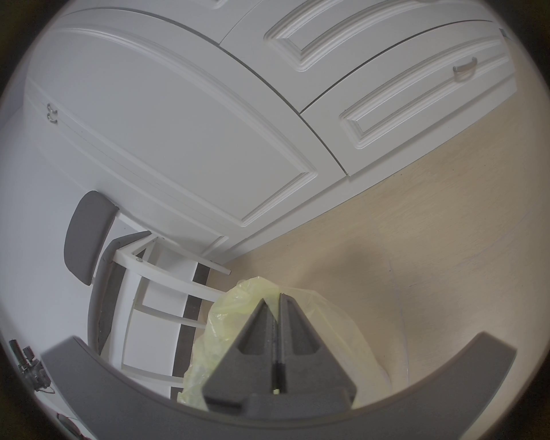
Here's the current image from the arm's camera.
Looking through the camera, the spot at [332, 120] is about 9.1 inches away.
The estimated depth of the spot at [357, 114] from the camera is 8.4 inches.
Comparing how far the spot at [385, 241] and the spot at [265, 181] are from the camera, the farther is the spot at [265, 181].
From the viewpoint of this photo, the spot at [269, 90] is 7.8 inches away.
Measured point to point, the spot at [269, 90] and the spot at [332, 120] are 4.8 inches apart.
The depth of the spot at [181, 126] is 9.6 inches.
